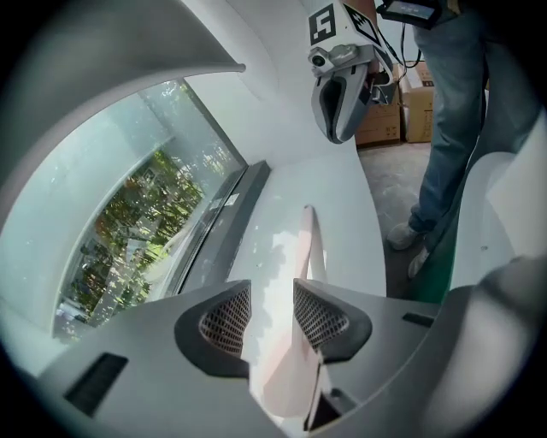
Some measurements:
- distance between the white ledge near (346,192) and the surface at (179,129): 62.6 cm
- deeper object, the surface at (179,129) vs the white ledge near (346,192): the surface at (179,129)
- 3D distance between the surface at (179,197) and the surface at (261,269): 41.6 cm
